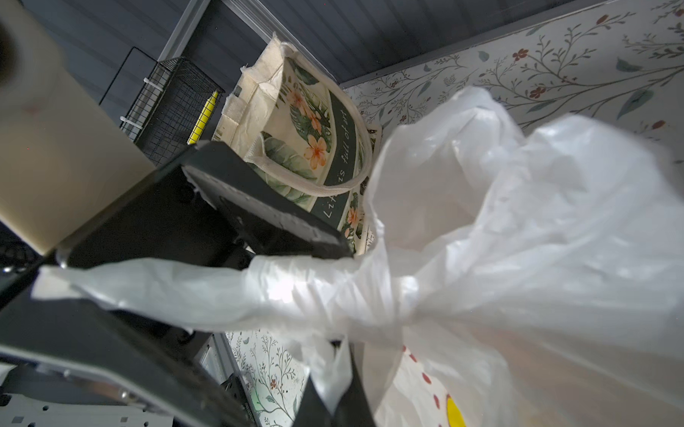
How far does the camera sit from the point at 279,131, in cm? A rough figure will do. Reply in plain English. Measured from the camera, the point at 279,131 is 29 cm away.
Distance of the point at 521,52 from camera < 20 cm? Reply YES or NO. NO.
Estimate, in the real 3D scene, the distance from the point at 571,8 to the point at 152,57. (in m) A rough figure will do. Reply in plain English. The distance from the point at 571,8 to the point at 152,57 is 0.74 m.
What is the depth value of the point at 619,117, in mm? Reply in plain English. The point at 619,117 appears at a camera distance of 259 mm.
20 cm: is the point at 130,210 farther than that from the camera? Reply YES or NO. NO.
